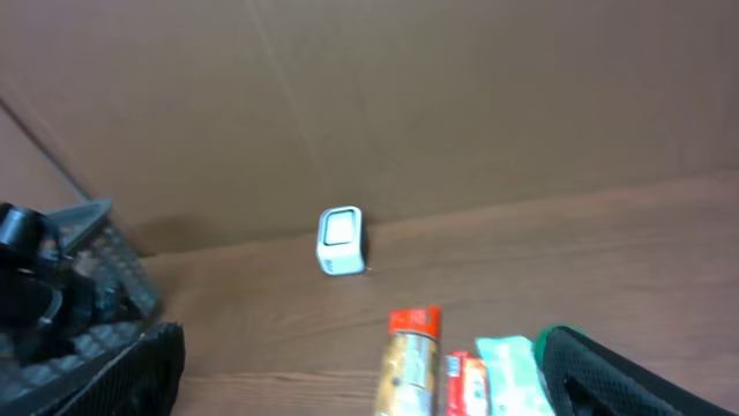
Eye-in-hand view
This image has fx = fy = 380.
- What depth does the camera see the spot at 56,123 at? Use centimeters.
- The spot at 56,123 sits about 89.0 centimeters away.
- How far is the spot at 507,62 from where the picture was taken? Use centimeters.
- About 63.3 centimeters.
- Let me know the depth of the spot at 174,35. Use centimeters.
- Depth: 70.5 centimeters.
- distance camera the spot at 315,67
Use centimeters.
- About 69.6 centimeters from the camera.
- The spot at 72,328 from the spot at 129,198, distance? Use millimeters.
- About 466 millimeters, straight-line.
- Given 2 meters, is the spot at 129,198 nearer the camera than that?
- Yes
